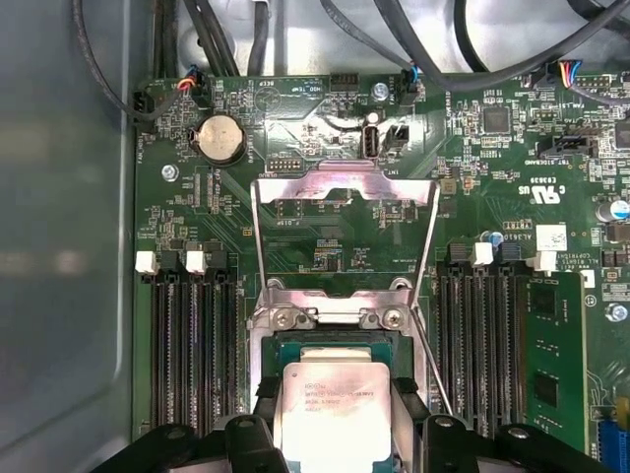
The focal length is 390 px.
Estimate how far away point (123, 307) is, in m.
0.167
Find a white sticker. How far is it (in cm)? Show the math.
Position in the image: (549, 236)
Edge pixels: (536, 237), (566, 237)
Size in pixels = 566 - 536 = 30 px
Real size ≈ 1.3 cm
Depth = focal length × real size / size in pixels = 390 × 1.3 / 30 = 16.9 cm
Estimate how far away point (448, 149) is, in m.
0.173
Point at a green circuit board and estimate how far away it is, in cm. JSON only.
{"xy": [475, 142], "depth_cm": 17.3}
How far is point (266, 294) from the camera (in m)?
0.169
